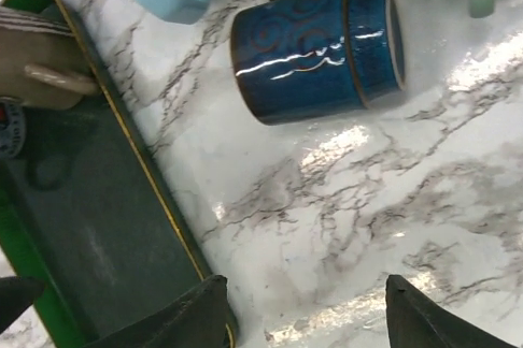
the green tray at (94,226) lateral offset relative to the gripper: 18.5 cm to the left
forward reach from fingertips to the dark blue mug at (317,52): 11.2 cm
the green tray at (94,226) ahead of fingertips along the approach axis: 15.1 cm
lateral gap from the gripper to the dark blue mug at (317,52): 0.5 cm to the right
